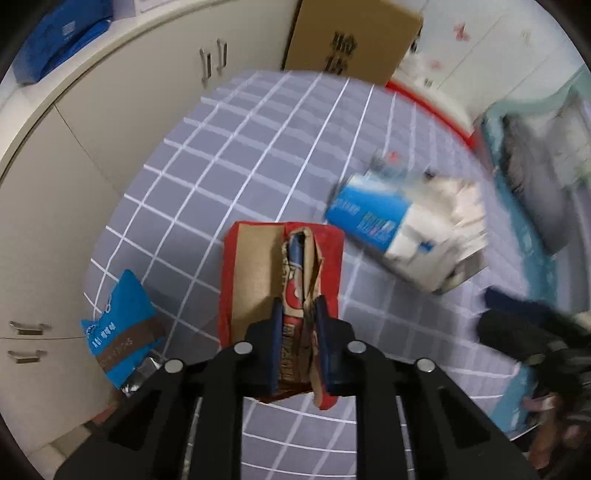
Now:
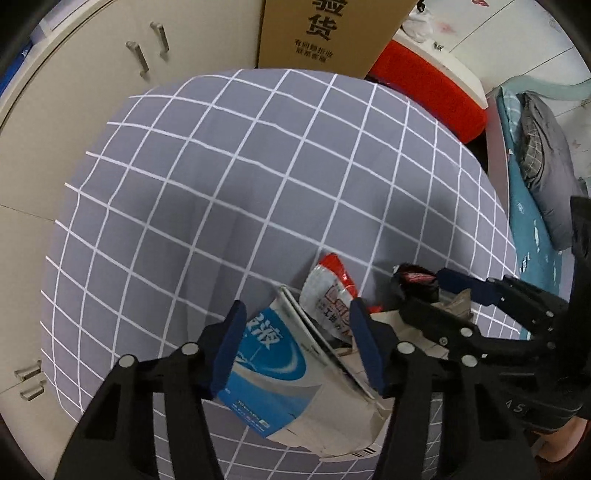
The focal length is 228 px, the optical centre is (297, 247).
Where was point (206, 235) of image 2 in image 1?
[318, 154]
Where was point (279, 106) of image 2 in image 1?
[344, 106]
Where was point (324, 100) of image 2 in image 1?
[365, 107]
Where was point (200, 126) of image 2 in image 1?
[305, 107]
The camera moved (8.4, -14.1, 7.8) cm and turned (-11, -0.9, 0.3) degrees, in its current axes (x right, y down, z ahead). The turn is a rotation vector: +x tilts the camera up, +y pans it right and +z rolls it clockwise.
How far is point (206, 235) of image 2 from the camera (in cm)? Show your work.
In image 1: (318, 154)
Lens distortion: too large to triangulate
Depth: about 13.6 cm
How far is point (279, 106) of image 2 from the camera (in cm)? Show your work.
In image 1: (344, 106)
Lens distortion: too large to triangulate
Depth: about 15.1 cm
